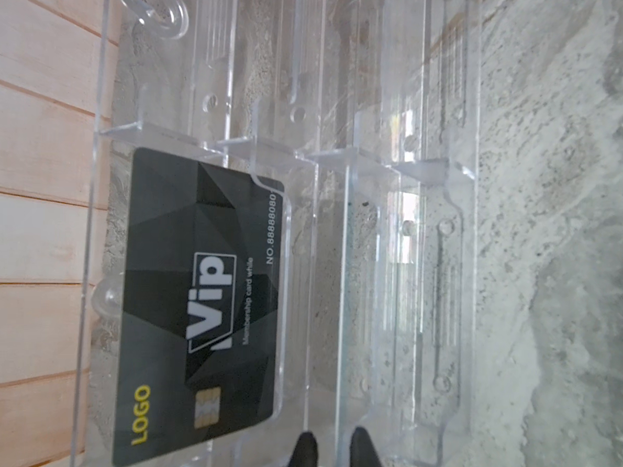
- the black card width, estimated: 5.2 centimetres
